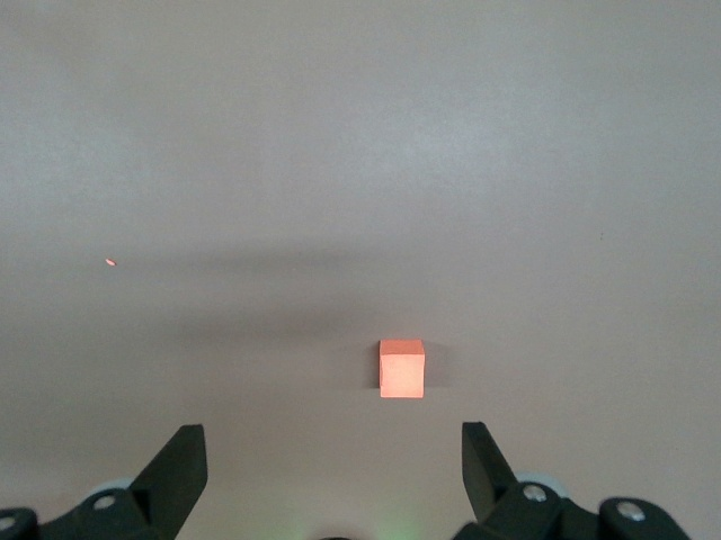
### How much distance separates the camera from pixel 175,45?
57.5 cm

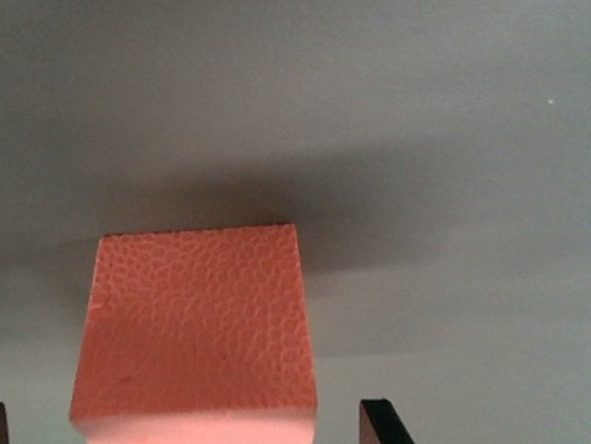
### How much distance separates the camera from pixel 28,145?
15.6 cm

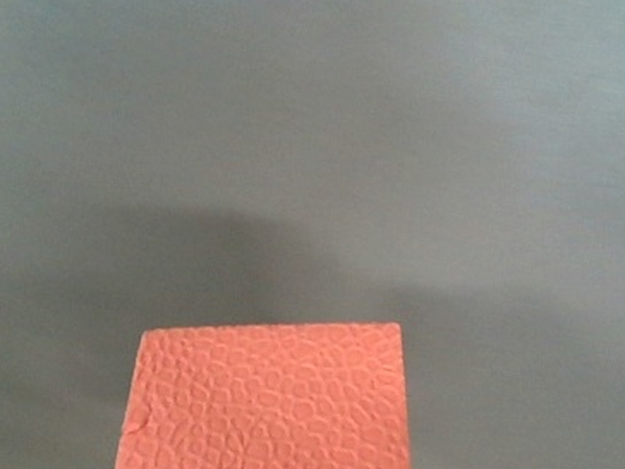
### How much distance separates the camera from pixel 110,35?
24.0 cm

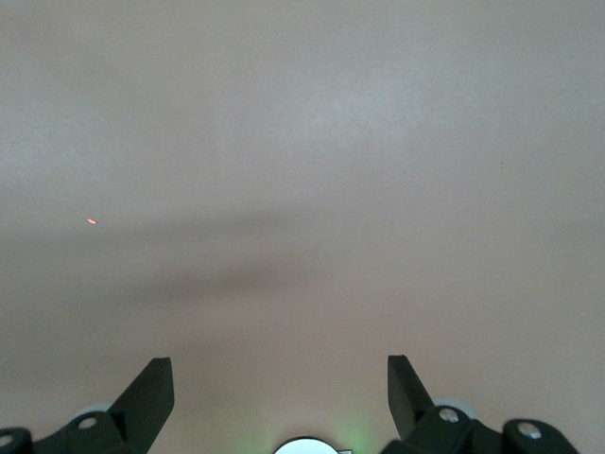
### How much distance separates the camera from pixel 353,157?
60.9 cm

